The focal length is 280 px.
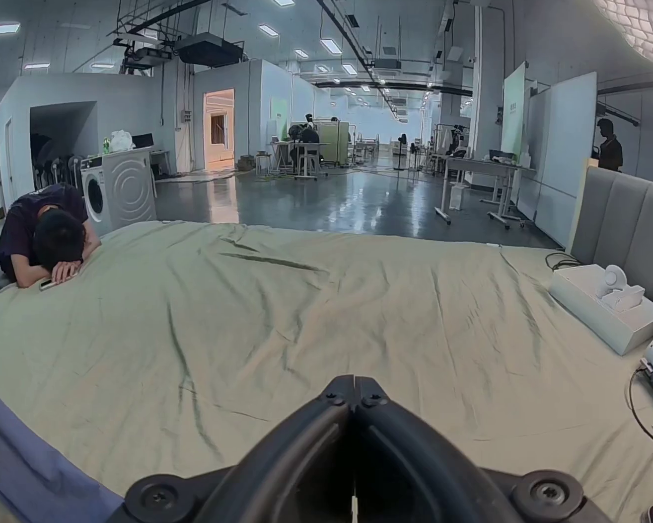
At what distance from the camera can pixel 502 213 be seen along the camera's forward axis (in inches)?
125.58

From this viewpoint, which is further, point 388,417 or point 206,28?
point 206,28

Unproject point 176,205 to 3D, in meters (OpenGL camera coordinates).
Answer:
(-2.347, 0.865, -3.993)

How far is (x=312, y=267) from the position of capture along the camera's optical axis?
745mm

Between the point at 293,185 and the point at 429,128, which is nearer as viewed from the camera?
the point at 293,185

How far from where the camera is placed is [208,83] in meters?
6.448

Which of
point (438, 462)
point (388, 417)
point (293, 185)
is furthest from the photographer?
point (293, 185)

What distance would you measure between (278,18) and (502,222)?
22.915 feet

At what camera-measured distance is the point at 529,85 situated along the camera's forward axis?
279.5cm

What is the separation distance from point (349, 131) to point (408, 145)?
1.480 m

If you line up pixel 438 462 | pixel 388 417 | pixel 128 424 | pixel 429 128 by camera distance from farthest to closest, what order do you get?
pixel 429 128 > pixel 128 424 > pixel 388 417 > pixel 438 462

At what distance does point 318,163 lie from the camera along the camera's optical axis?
6046mm

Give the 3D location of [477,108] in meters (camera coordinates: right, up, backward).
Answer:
(3.009, 3.133, -4.641)

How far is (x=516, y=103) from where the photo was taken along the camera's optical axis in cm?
296.8

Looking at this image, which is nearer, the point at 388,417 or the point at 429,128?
the point at 388,417

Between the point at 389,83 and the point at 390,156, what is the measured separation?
1990 mm

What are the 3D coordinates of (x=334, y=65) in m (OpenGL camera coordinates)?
(0.126, 5.307, -6.533)

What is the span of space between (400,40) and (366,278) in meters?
7.987

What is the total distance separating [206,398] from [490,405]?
403 millimetres

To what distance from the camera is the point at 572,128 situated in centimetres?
188.2

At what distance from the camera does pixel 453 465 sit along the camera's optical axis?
0.051 meters

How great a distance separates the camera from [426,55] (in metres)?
5.922

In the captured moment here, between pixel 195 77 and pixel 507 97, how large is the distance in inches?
305.41
